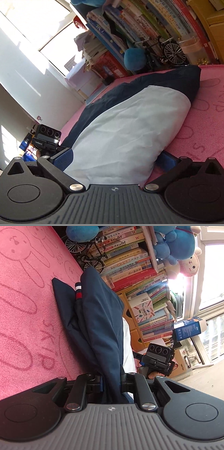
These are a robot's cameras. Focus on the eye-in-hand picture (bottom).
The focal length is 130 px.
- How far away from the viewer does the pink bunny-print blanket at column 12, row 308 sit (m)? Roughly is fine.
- About 0.08 m.
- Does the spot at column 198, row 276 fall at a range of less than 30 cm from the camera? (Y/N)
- N.
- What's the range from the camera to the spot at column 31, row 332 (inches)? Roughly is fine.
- About 4 in.
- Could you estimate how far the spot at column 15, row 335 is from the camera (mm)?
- About 79 mm.
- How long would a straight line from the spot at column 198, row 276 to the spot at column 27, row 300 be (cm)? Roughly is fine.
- About 87 cm.
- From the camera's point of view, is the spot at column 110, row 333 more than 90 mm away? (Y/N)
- Y.
